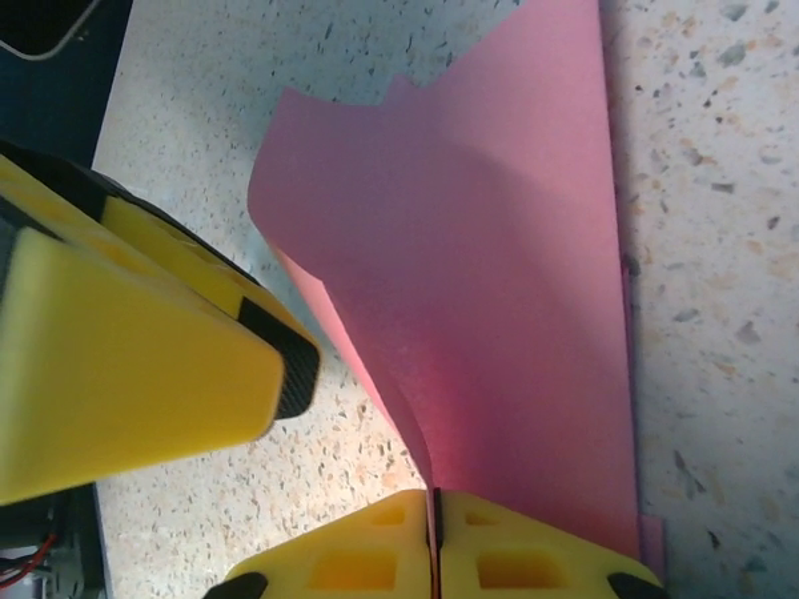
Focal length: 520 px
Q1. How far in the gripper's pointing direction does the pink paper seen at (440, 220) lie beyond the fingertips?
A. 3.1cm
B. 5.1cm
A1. B

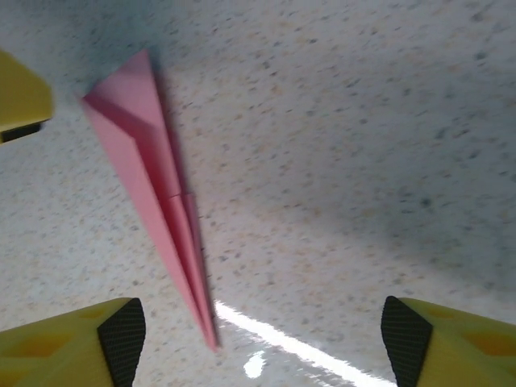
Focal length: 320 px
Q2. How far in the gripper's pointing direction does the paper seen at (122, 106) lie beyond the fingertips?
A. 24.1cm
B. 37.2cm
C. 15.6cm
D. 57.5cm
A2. C

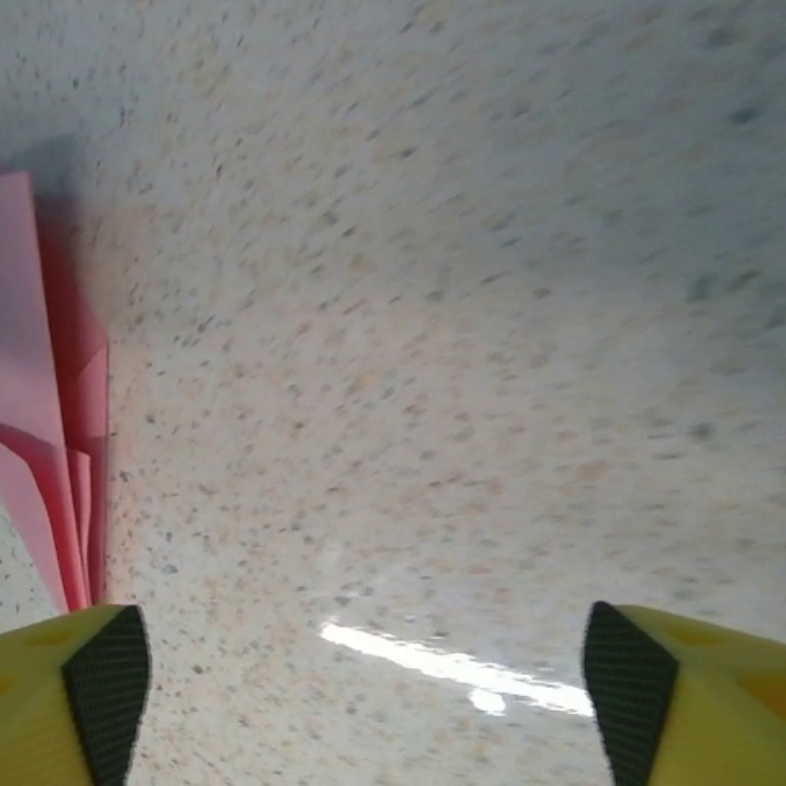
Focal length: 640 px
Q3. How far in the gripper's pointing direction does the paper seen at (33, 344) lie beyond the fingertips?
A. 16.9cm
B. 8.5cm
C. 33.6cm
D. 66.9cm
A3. A

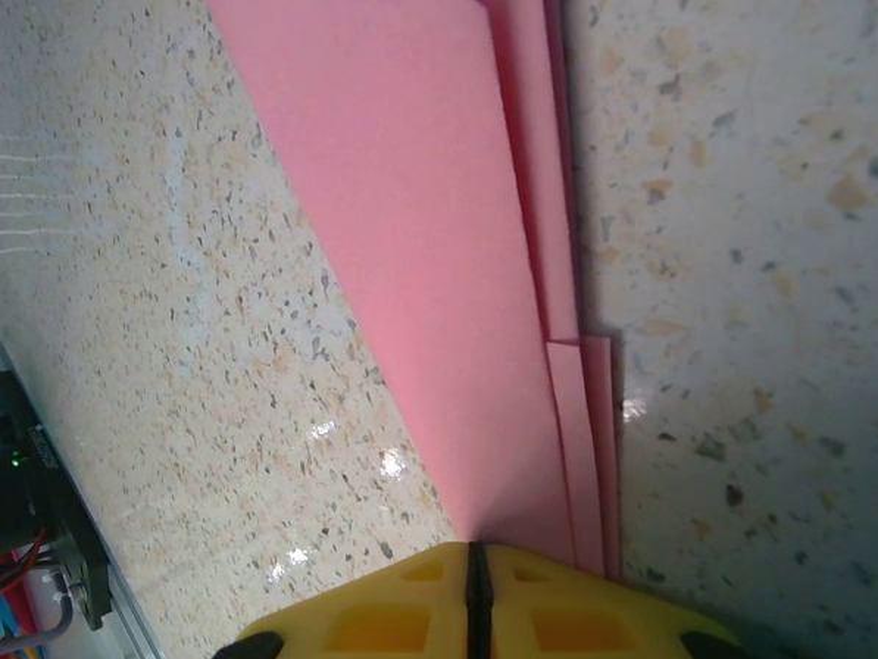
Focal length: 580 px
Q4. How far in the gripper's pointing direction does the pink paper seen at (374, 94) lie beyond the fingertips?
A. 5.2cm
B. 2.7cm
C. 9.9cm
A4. B

